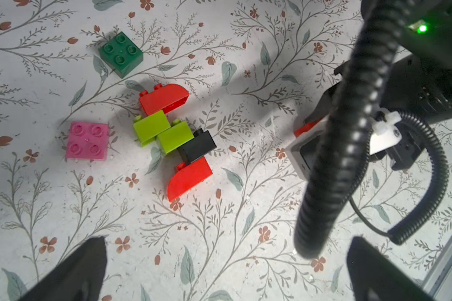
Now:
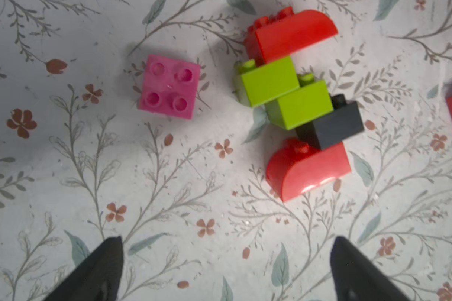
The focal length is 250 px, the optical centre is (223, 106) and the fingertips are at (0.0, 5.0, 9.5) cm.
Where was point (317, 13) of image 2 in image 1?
[176, 85]
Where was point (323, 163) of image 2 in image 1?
[193, 172]
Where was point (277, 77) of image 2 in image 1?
[155, 122]
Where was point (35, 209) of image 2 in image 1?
out of view
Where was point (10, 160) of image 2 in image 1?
out of view
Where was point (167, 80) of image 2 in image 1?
[85, 135]
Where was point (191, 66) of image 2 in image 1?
[101, 124]
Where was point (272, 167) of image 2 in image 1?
[166, 185]
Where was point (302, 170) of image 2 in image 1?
[179, 179]
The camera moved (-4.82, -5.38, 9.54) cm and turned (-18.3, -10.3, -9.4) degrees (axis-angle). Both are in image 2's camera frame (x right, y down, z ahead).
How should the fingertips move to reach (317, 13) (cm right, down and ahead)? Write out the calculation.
Same point in image 1: (176, 85)
Lens distortion: small
Corrected for the turn = (176, 85) rotated by (18.3, 10.3, 9.4) degrees = (231, -4)
Disparity in x = 231 - 317 = -86 px
Pixels from centre = 231 - 223 = 8 px
Depth = (focal length * move right - pixels from centre * move ahead) / disparity = (250 * (-4.82) - 8 * 9.54) / (-86) = (-1205 - 76.32) / (-86) = -1281.32 / (-86) = 14.9 cm
Right of the camera ≈ 5.7 cm
Down from the camera ≈ -5.2 cm
From the fingertips = (right, down, depth) - fingertips = (5.7, -5.2, 14.9) - (0.0, 5.0, 9.5) = (5.7, -10.2, 5.4) cm
Between the fingers? no
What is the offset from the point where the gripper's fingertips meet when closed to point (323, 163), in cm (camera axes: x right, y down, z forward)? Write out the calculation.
Same point in image 1: (193, 172)
Lens distortion: small
Corrected for the turn = (193, 172) rotated by (18.3, 10.3, 9.4) degrees = (235, 89)
Disparity in x = 235 - 323 = -88 px
Pixels from centre = 235 - 223 = 12 px
Depth = (focal length * move right - pixels from centre * move ahead) / disparity = (250 * (-4.82) - 12 * 9.54) / (-88) = (-1205 - 114.48) / (-88) = -1319.48 / (-88) = 15.0 cm
Right of the camera ≈ 6.0 cm
Down from the camera ≈ 3.2 cm
From the fingertips = (right, down, depth) - fingertips = (6.0, 3.2, 15.0) - (0.0, 5.0, 9.5) = (6.0, -1.8, 5.5) cm
Between the fingers? no
